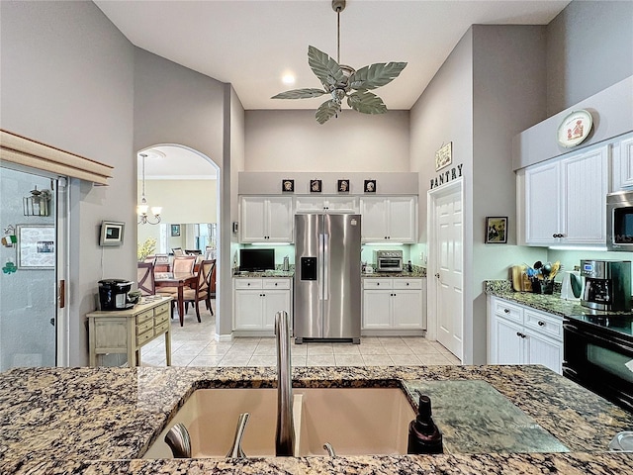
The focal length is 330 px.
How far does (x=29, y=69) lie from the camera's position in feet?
7.82

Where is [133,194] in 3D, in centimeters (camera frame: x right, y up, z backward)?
(-208, 49, -378)

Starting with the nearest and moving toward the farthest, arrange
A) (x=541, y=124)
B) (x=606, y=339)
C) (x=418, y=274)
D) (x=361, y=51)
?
1. (x=606, y=339)
2. (x=541, y=124)
3. (x=361, y=51)
4. (x=418, y=274)

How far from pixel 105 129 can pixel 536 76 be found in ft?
14.2

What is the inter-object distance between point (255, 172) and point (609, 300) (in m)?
4.36

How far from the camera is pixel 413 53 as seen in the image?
12.7ft

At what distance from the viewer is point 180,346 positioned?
177 inches

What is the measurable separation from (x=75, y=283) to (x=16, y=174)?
0.99 meters

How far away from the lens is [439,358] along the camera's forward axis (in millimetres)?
4027

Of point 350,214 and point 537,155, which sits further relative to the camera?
point 350,214

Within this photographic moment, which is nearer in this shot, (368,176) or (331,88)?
(331,88)

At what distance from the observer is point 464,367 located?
1.20m

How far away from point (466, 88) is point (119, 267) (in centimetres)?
408

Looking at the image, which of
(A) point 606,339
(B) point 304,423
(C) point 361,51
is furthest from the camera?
(C) point 361,51

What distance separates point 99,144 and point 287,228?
8.80ft

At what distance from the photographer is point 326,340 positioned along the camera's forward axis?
476 cm

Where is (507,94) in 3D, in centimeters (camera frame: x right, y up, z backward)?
(191, 143, -332)

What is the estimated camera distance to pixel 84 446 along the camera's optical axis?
72 cm

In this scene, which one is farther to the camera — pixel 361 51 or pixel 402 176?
pixel 402 176

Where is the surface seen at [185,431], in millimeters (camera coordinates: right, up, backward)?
(-330, -489, -837)

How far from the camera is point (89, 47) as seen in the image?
301 cm

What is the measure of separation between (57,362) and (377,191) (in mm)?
4303

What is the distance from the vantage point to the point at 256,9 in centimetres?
314
